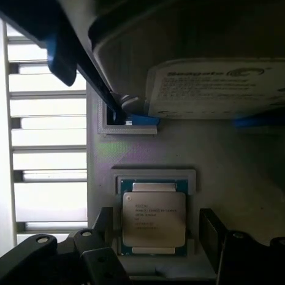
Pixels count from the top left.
the cpu at [154, 219] depth (from camera) (centimeters): 15.9
the grey holder at [192, 174] farther than the surface at [199, 45] by (centimeters): 11.7
distant one of the surface at [170, 86], the surface at [83, 81]: surface at [83, 81]
